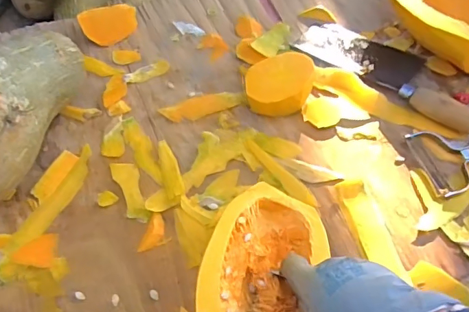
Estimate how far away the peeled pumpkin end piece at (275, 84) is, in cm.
59.5
